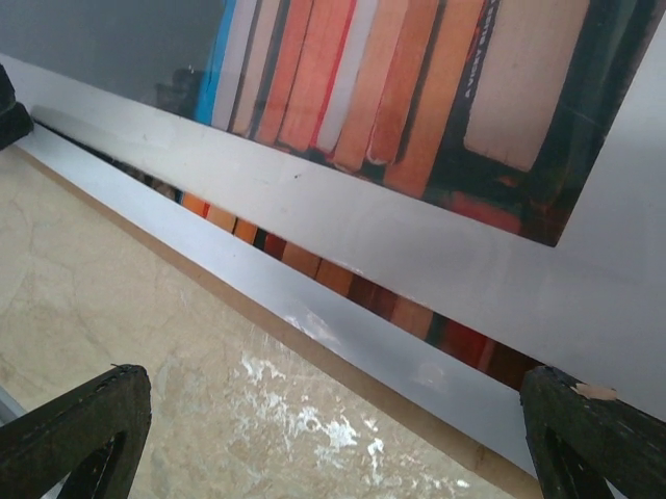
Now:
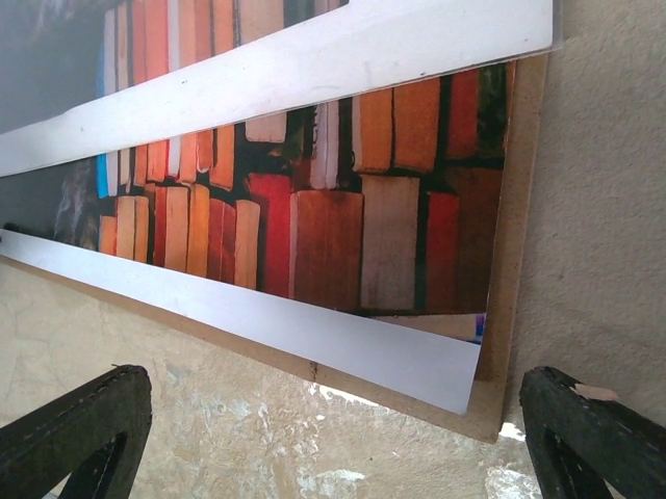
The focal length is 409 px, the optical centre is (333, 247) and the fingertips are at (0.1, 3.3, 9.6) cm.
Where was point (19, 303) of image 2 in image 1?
[41, 214]
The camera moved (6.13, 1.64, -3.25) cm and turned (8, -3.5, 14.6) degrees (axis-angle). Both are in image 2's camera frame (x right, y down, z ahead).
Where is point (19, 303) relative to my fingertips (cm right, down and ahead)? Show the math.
Match in image 1: (41, 214)
Lens distortion: small
With the camera's turn undone = (41, 214) rotated by (-8, 3.5, -14.6) degrees = (82, 340)
Disparity in x = 82 − 19 = 63 px
Pixels from centre = 82 − 333 = -251 px
Depth = (focal length × move right − pixels from centre × move ahead) / disparity = (409 × 6.13 − (-251) × (-3.25)) / 63 = (2507.17 − 815.75) / 63 = 1691.42 / 63 = 26.8 cm
Right of the camera ≈ -20.9 cm
Down from the camera ≈ 3.7 cm
From the fingertips = (right, down, depth) − fingertips = (-20.9, 3.7, 26.8) − (0.1, 3.3, 9.6) = (-21.0, 0.4, 17.2) cm
Between the fingers? no
